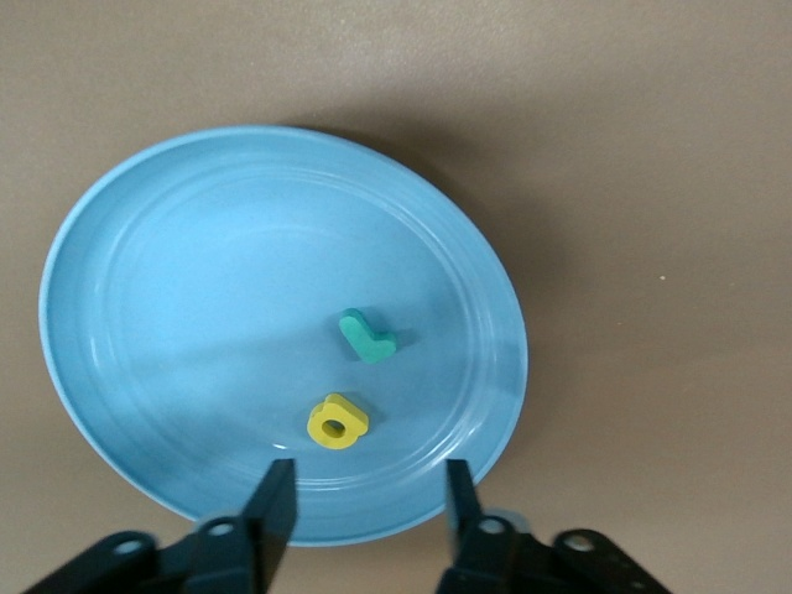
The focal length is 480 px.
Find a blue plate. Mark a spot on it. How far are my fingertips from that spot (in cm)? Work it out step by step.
Where the fingertips would meet: pixel (369, 483), depth ≈ 16.4 cm
Blue plate: pixel (161, 321), depth ≈ 20.9 cm
Ahead = object depth - fingertip depth = 20.9 - 16.4 = 4.5 cm
Right of the fingertips ≈ -9.4 cm
Down from the fingertips ≈ -5.4 cm
Distance = √(ahead² + right² + down²) = √(4.5² + (-9.4)² + (-5.4)²) = 11.7 cm
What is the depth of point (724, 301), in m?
0.203
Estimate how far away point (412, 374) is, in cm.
21.6
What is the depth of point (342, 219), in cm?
18.7
